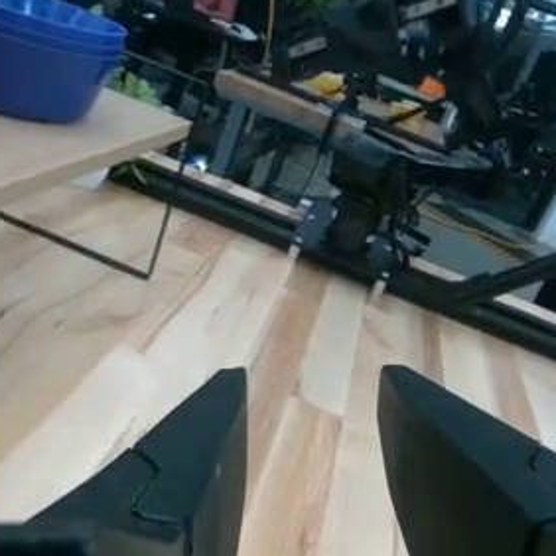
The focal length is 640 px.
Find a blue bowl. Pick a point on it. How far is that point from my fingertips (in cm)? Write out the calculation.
Where the fingertips would meet: at (320, 400), depth ≈ 11.0 cm
Blue bowl: at (16, 77), depth ≈ 36.2 cm
Forward = object depth - fingertip depth = 36.2 - 11.0 = 25.2 cm
Right of the fingertips ≈ -14.9 cm
Down from the fingertips ≈ -13.9 cm
Total distance = sqrt(forward^2 + right^2 + down^2) = sqrt(25.2^2 + (-14.9)^2 + (-13.9)^2) = 32.4 cm
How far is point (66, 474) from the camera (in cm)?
35.2
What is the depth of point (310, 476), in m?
0.421
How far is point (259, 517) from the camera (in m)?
0.373
